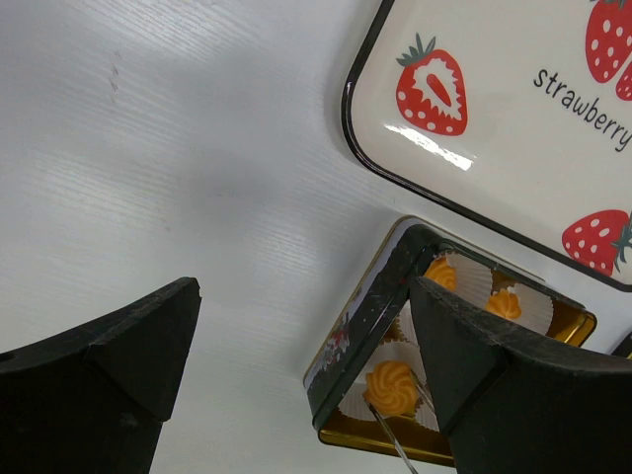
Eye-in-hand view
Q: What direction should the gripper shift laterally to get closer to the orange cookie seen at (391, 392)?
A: right
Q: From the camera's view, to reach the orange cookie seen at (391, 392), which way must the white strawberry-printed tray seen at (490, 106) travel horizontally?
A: left
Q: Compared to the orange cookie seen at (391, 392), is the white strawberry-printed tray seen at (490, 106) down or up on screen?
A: up
